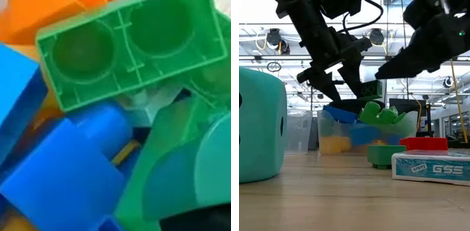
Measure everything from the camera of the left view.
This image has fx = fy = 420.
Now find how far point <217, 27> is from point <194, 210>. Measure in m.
approx 0.084 m

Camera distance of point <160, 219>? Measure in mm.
Roughly 106 mm.

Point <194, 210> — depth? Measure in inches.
I'd say 3.7 in.

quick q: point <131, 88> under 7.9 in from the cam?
Yes

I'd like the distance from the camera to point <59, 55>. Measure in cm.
Somewhere near 15.3 cm.

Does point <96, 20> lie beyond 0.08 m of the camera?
Yes

